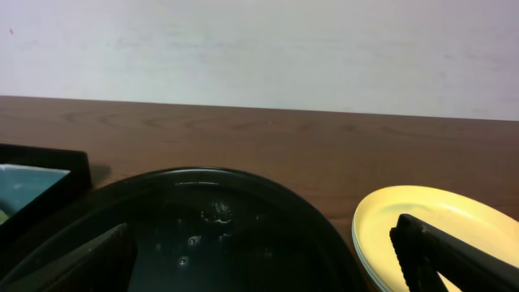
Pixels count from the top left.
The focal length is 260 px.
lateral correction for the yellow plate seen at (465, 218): Right by 10 in
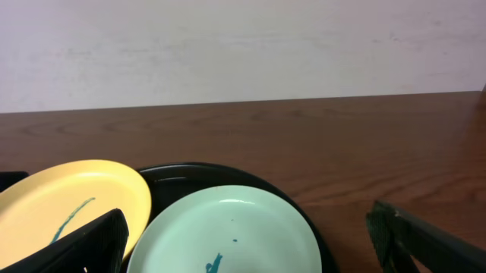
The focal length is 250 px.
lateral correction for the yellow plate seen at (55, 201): Left by 9 in
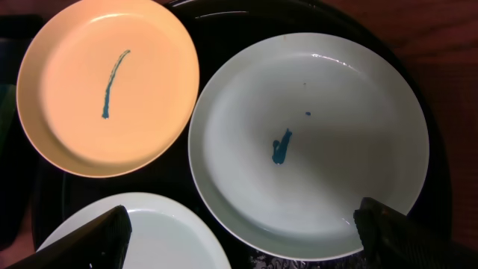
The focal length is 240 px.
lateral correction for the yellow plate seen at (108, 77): Left by 5 in
